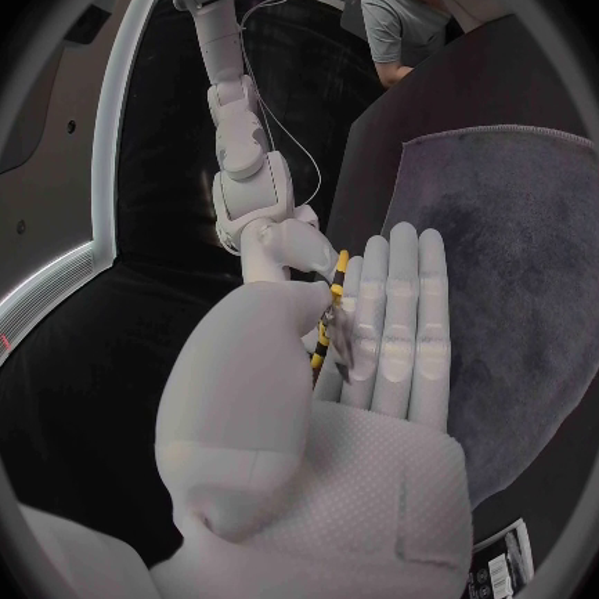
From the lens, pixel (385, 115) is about 13.5 inches away.
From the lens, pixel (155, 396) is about 22.3 inches away.
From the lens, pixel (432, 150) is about 7.6 inches away.
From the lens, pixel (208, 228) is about 47.7 inches away.
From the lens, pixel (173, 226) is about 45.7 inches away.
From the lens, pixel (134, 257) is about 46.6 inches away.
